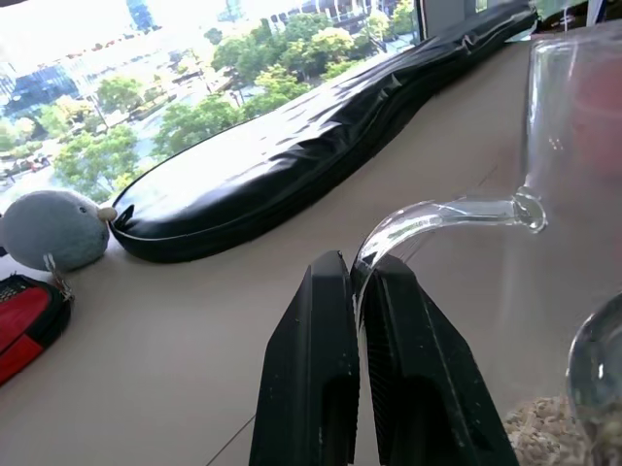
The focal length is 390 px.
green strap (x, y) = not visible
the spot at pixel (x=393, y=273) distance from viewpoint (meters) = 0.079
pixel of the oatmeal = (x=545, y=428)
